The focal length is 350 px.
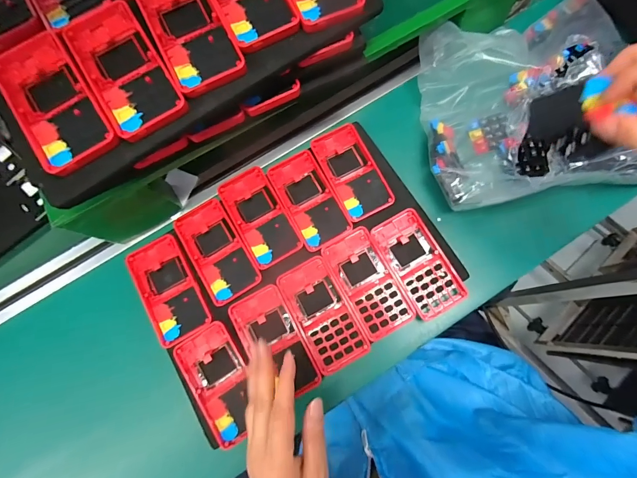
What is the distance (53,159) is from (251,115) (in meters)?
0.172

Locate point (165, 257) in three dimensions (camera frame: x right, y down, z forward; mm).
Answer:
(-186, 22, 439)

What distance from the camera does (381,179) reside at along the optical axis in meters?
0.424

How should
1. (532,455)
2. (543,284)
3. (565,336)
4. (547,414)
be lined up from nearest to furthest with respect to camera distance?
(532,455) → (547,414) → (565,336) → (543,284)

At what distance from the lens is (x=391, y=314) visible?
0.398m

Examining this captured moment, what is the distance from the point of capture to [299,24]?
1.009 feet

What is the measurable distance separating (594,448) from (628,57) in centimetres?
27.9

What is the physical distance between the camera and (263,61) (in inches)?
12.28

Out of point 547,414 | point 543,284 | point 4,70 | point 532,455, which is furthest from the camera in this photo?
point 543,284

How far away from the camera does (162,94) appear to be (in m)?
0.302

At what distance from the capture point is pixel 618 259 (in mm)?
970

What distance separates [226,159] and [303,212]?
150 millimetres

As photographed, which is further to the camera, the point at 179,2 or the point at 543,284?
the point at 543,284

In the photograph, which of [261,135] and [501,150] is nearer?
[501,150]

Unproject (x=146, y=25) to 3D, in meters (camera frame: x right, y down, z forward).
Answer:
(-0.153, -0.191, 0.313)

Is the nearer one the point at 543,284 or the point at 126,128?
the point at 126,128

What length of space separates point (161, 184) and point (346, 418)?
38.1 cm

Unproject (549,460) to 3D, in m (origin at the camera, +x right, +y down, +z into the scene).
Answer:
(0.184, 0.176, 0.271)

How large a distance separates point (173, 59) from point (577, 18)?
46.8 centimetres

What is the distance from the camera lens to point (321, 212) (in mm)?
428

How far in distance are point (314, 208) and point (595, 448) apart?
1.099 ft

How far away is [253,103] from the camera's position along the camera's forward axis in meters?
0.354

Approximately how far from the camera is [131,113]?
0.310 metres
